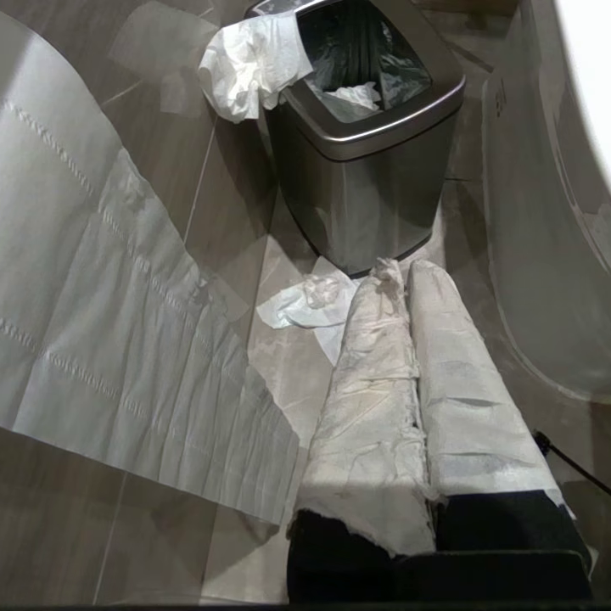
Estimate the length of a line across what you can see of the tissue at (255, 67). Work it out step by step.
Real span: about 10.6 cm
Opposite edges: (200, 85), (305, 52)
Apparent span = sqrt((305 - 200)^2 + (85 - 52)^2) = 110 px
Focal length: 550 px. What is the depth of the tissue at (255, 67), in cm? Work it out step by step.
Depth = focal length * real span / apparent span = 550 * 10.6 / 110 = 53.0 cm
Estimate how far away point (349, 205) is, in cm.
64.1
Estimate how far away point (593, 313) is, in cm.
54.5
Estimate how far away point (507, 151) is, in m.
0.744
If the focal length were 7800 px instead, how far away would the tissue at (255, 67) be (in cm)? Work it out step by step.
Depth = focal length * real span / apparent span = 7800 * 10.6 / 110 = 751.6 cm
